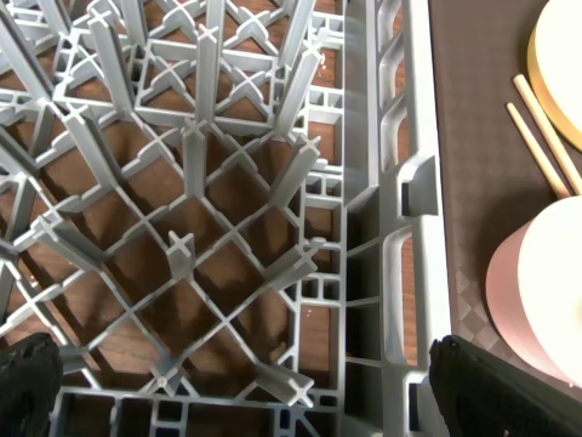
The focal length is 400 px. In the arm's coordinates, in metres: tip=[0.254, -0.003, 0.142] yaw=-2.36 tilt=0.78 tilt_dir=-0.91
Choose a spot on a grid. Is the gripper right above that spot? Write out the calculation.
Grid: at (203, 219)
Spot straight below the gripper: (208, 351)
Error right in the image ~ -0.007 m
Error up in the image ~ 0.083 m
Image right, in the arm's axes = (cos(yaw), sin(yaw)) = (cos(-2.36), sin(-2.36)) = (-0.710, -0.704)
Image up, in the arm's axes = (-sin(yaw), cos(yaw)) = (0.704, -0.710)
Move = error right * image right + error up * image up = -0.007 * (-0.710, -0.704) + 0.083 * (0.704, -0.710) = (0.063, -0.054) m
Goal = tip + move = (0.254, -0.003) + (0.063, -0.054) = (0.317, -0.057) m
Length of the move = sqrt(0.063**2 + (-0.054)**2) = 0.083 m
Lined up (within 0.02 m)? 0.083 >= 0.02, so no
